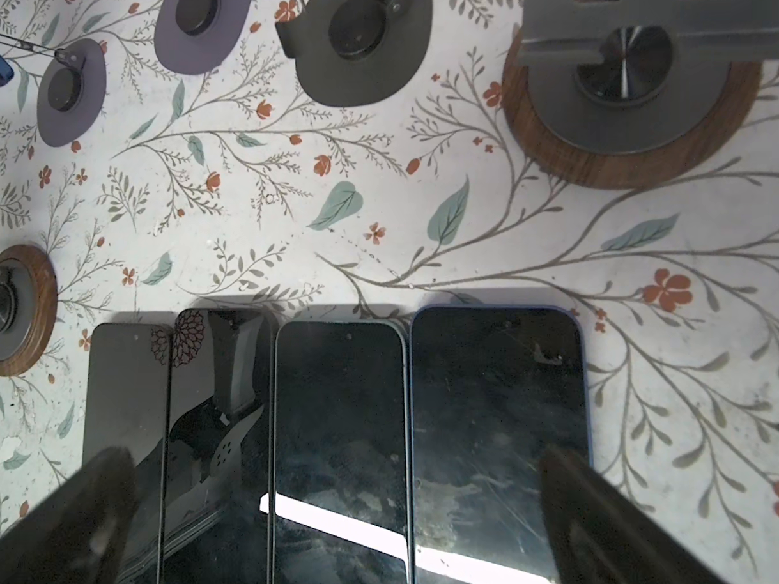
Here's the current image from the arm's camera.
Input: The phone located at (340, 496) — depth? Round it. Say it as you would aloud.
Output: twenty-one centimetres
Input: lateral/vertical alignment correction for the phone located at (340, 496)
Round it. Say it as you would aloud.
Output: right: zero centimetres and down: eleven centimetres
